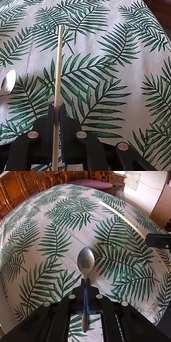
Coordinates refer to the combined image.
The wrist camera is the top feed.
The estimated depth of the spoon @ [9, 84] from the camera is 7.5in.
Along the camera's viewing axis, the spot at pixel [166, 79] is 7.9in out.
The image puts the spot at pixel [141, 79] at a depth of 7.9in.
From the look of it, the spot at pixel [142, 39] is 9.4in from the camera.
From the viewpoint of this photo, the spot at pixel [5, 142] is 5.9in away.
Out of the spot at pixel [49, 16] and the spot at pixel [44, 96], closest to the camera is the spot at pixel [44, 96].
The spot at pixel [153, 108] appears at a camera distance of 7.1in.
